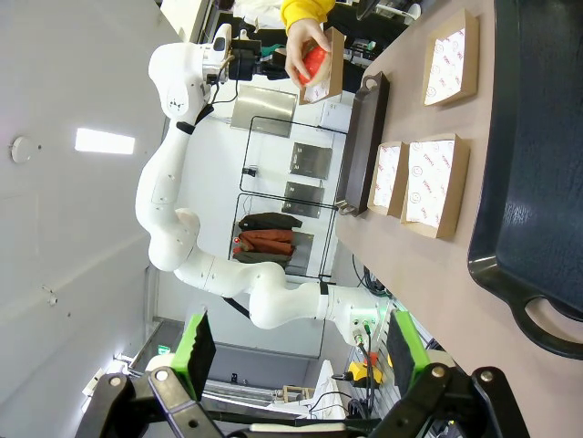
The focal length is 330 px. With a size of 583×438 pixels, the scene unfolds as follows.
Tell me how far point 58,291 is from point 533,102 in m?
2.851

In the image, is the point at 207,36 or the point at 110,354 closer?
the point at 110,354

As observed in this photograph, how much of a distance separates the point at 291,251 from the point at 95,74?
118.38 inches

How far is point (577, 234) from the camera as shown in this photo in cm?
20.2

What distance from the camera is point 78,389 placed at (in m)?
2.349

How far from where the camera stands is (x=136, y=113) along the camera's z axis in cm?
303.6

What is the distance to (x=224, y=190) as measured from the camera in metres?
4.314

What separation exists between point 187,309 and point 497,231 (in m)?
4.594

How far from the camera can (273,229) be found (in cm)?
407.9

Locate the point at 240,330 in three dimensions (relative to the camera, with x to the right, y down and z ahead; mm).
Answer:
(-702, 1405, 4234)

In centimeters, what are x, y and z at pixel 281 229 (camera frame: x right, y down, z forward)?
(-14.2, 4.7, 411.0)

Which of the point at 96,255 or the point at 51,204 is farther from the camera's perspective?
the point at 96,255

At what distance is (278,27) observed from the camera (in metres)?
2.120

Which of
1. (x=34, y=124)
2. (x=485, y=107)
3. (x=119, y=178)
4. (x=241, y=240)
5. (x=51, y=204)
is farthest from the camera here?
(x=241, y=240)

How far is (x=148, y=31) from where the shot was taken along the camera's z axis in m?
2.783

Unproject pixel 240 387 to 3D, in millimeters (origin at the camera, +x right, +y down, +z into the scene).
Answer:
(-699, 2152, 4007)

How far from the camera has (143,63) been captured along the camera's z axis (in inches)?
113.62

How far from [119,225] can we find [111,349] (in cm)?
137.7

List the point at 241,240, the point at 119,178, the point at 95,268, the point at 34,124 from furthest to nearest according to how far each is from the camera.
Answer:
the point at 241,240
the point at 119,178
the point at 95,268
the point at 34,124

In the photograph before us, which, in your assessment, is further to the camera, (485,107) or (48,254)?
(48,254)

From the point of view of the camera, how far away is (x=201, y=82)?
632mm

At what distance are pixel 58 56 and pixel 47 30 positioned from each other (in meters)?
0.229

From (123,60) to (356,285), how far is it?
3.184 metres
